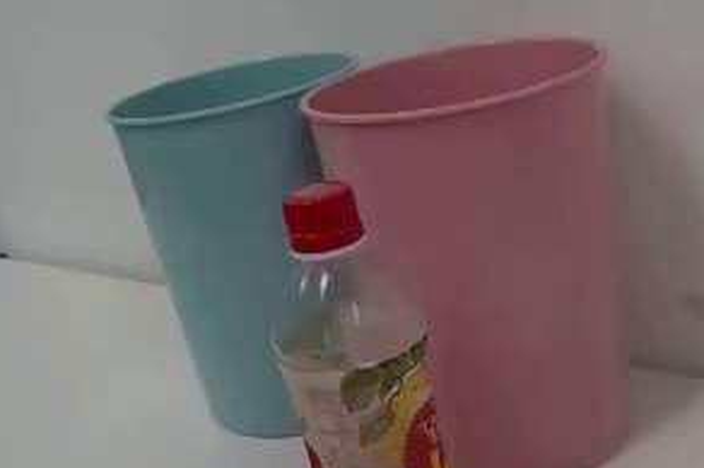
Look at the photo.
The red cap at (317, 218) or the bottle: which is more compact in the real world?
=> red cap
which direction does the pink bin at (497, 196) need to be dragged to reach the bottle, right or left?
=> left
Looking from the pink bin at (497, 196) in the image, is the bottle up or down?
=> down
